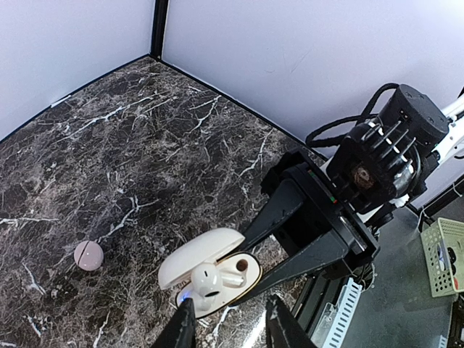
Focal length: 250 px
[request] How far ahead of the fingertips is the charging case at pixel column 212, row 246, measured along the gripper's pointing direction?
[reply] 38 mm.
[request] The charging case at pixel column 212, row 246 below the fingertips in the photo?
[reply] No.
